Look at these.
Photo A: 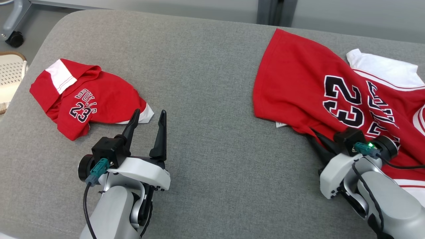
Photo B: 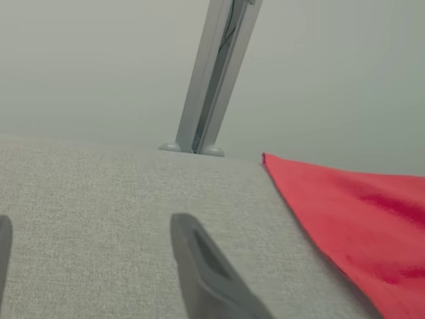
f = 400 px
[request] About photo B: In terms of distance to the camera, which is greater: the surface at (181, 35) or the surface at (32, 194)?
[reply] the surface at (181, 35)
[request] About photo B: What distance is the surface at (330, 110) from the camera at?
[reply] 72.1 cm
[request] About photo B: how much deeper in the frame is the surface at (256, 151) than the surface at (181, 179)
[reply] 39.3 cm
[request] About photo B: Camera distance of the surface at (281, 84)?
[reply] 68.6 cm
